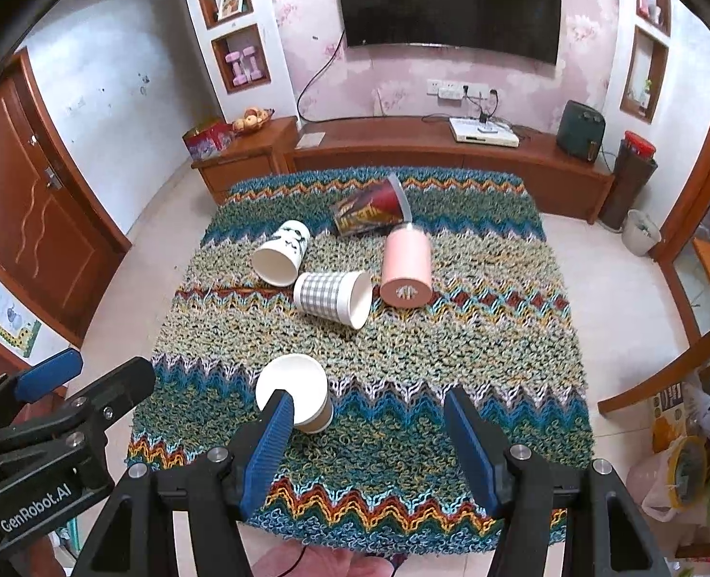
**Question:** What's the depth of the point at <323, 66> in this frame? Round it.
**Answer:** 1.3 m

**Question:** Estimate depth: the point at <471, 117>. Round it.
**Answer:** 1.4 m

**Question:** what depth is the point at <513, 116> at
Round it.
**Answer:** 1.3 m

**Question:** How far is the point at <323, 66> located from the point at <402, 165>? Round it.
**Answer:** 0.7 m

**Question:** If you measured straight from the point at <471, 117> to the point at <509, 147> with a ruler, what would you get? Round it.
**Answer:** 0.3 m

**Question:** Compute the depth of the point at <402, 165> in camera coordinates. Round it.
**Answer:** 1.3 m

